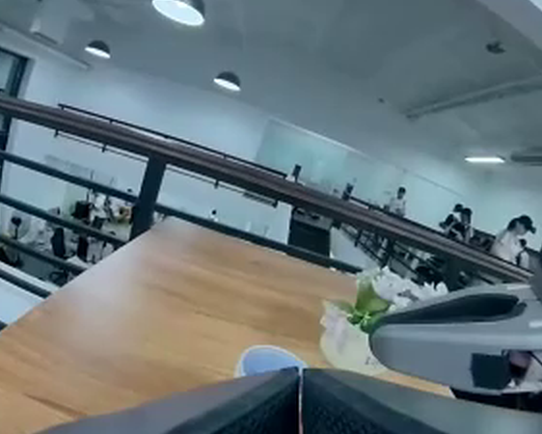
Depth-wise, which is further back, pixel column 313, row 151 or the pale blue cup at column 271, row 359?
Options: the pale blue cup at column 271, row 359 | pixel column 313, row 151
pixel column 313, row 151

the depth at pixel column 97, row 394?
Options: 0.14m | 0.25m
0.25m

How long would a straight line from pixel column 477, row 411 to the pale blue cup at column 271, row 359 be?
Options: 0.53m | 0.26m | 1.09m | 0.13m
0.26m

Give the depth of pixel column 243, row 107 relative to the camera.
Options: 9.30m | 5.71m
5.71m

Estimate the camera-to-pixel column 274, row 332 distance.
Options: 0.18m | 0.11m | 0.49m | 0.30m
0.49m

